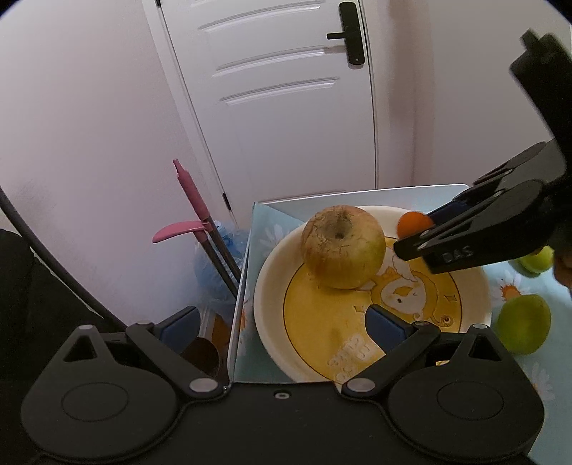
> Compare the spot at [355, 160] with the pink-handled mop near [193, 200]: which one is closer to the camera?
The pink-handled mop near [193, 200].
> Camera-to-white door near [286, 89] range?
93.8 cm.
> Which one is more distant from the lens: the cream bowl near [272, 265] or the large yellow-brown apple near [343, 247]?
The cream bowl.
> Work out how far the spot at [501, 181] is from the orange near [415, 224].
8.0 cm.
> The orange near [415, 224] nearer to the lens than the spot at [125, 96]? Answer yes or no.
Yes.
